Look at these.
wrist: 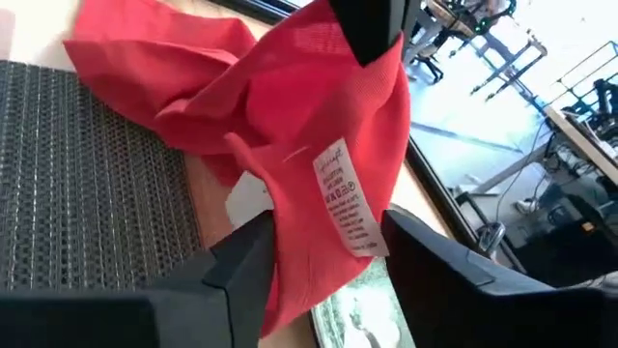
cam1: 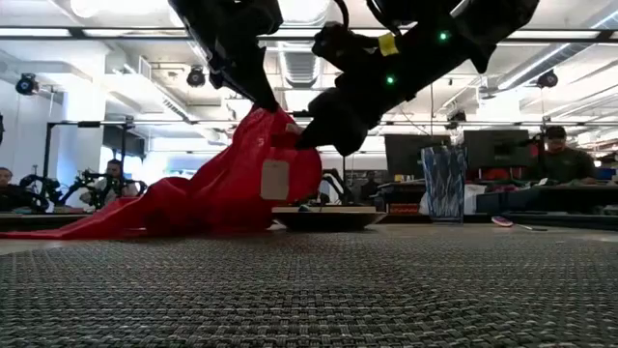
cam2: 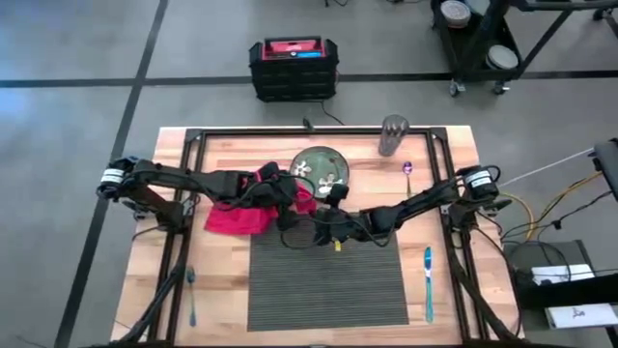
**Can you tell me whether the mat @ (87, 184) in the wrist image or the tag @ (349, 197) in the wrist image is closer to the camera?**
the tag

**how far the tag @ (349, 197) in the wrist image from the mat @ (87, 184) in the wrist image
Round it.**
18 cm

